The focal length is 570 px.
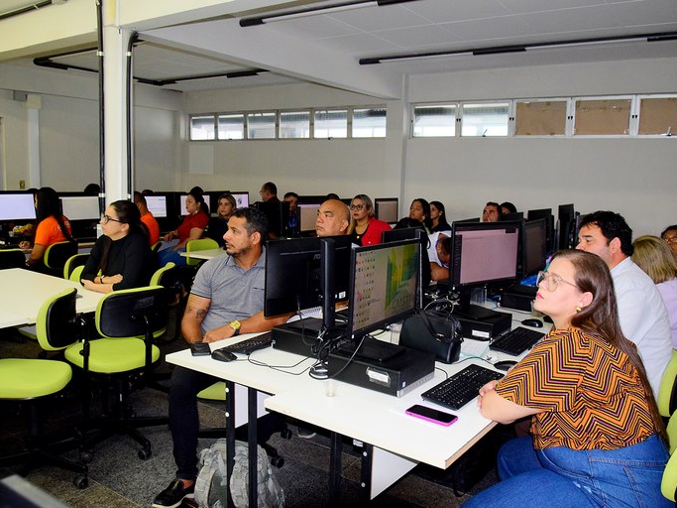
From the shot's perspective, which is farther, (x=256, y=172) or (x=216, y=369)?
(x=256, y=172)

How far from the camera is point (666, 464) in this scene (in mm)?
1650

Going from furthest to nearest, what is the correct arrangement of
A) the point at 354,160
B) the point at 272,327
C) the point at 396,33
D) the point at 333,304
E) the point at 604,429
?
the point at 354,160, the point at 396,33, the point at 272,327, the point at 333,304, the point at 604,429

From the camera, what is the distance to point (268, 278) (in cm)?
254

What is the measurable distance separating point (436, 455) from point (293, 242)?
1.23 m

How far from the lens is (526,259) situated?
141 inches

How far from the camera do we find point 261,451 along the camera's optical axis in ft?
8.32

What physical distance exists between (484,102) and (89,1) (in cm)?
493

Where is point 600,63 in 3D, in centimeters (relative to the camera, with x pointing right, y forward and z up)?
(312, 673, 227)

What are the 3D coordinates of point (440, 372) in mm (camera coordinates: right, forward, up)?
(431, 2397, -500)

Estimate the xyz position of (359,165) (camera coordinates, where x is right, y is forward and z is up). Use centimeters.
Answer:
(32, 882, 137)

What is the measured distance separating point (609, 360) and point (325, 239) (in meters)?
1.13

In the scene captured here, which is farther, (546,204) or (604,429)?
(546,204)

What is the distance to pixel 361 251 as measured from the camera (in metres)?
2.14

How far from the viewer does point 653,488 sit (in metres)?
1.67

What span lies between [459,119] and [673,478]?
683 cm

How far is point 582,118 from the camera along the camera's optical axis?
696 cm

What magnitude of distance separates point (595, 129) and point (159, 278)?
5549 mm

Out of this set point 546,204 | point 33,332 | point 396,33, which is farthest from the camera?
point 546,204

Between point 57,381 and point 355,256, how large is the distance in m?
1.69

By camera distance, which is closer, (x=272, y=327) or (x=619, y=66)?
(x=272, y=327)

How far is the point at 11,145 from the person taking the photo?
357 inches

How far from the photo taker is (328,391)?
2.08 meters
